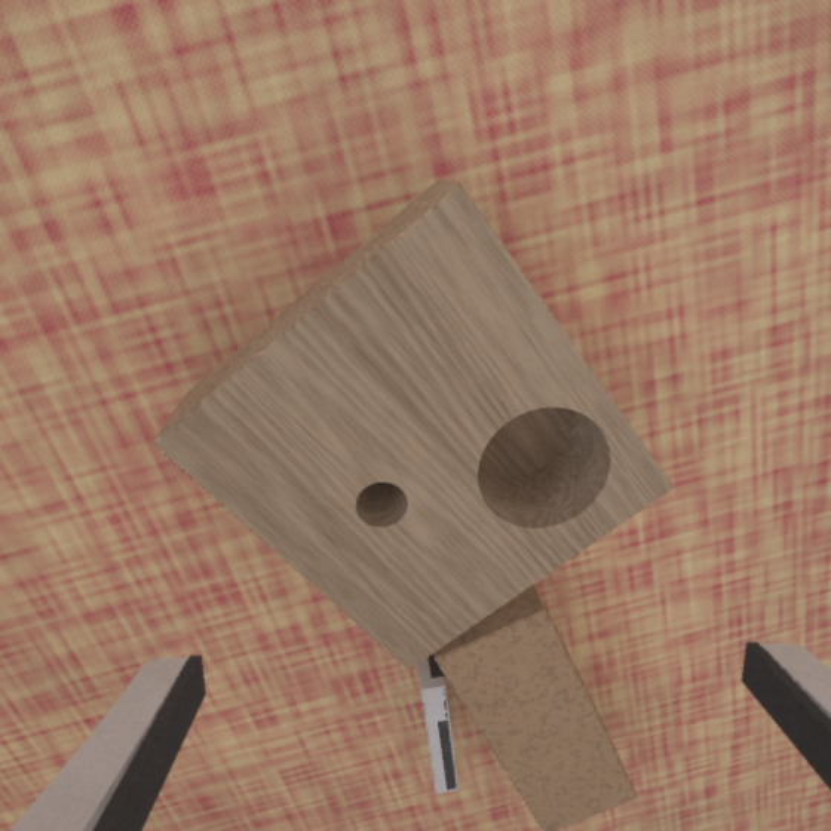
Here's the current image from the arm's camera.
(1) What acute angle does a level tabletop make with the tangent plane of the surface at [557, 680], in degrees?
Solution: 0
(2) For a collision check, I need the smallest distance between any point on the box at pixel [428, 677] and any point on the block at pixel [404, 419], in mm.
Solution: 18
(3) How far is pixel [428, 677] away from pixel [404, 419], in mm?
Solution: 105
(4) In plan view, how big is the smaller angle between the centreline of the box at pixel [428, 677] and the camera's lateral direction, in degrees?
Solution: 84
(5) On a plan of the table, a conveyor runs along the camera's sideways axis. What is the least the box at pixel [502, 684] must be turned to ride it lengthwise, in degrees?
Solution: 65
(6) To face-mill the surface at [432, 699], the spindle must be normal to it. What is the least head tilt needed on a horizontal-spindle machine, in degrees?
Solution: 88
